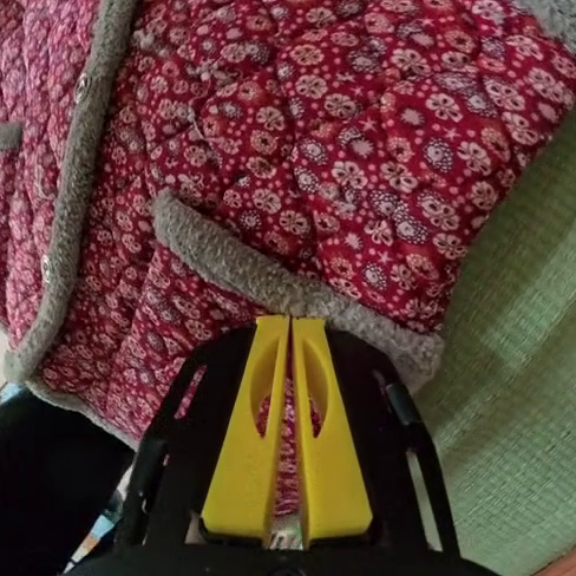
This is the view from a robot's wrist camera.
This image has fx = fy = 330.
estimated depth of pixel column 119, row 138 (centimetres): 13.3
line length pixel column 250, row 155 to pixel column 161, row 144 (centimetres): 4.2
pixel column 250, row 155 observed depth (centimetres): 11.4
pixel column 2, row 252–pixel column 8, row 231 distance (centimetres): 1.9
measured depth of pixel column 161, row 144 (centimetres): 12.5
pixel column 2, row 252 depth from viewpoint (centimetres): 18.8
